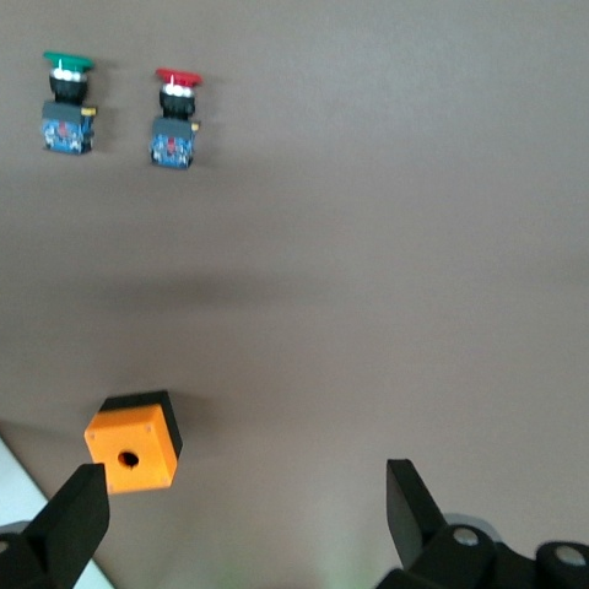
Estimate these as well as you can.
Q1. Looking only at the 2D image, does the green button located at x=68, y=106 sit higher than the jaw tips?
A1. yes

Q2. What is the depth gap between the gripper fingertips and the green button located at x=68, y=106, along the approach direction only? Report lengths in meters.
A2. 0.26 m

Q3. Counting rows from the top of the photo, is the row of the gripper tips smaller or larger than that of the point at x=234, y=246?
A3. larger

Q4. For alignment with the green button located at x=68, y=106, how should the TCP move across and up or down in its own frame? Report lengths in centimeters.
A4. left 16 cm, up 19 cm

